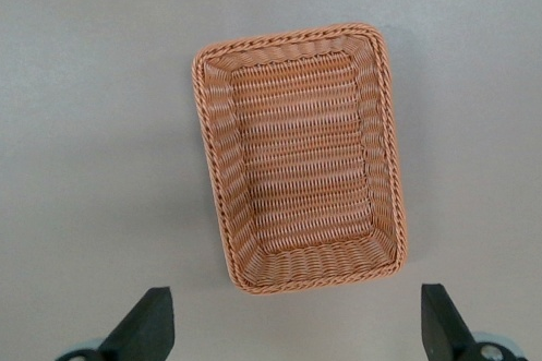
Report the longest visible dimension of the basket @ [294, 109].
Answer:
about 34.2 cm
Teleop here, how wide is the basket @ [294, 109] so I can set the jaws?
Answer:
about 24.3 cm
